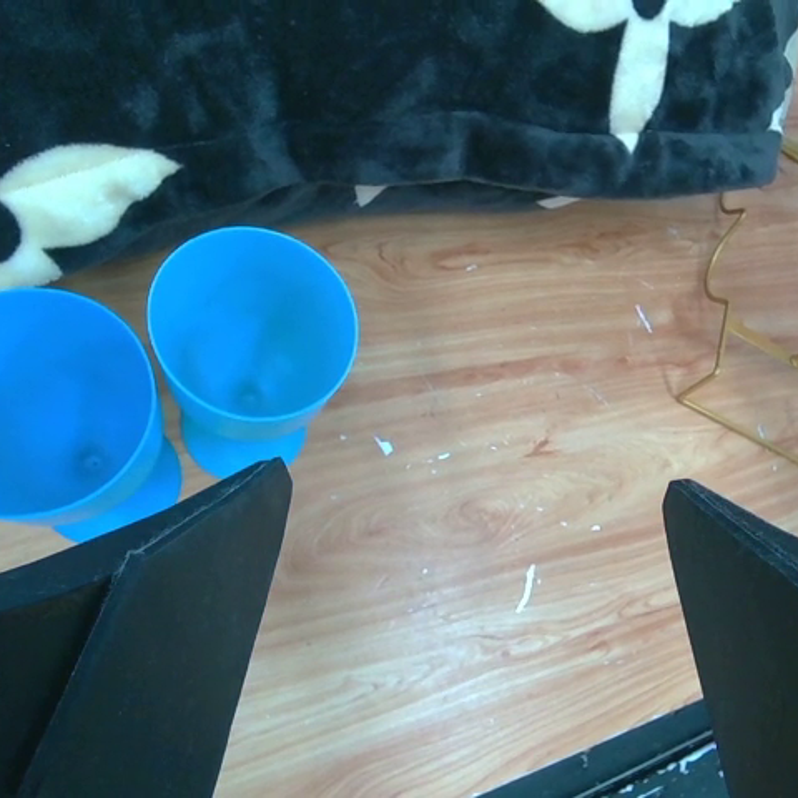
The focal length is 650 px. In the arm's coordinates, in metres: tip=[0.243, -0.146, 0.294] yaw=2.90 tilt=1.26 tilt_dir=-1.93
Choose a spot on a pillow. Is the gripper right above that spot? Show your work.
Pillow: pixel (107, 132)
Where the gripper would land: (318, 587)
Gap right in the picture ~ -0.130 m
Gap up in the picture ~ 0.171 m
Picture right, in the arm's axes = (cos(yaw), sin(yaw)) = (cos(2.90), sin(2.90)) = (-0.971, 0.239)
Picture up, in the arm's axes = (-sin(yaw), cos(yaw)) = (-0.239, -0.971)
Move = gap right * picture right + gap up * picture up = -0.130 * (-0.971, 0.239) + 0.171 * (-0.239, -0.971) = (0.085, -0.197) m
Goal = tip + move = (0.243, -0.146) + (0.085, -0.197) = (0.328, -0.343) m
Length of the move = sqrt(0.085**2 + (-0.197)**2) = 0.215 m
Lined up (within 0.02 m)? 0.215 >= 0.02, so no
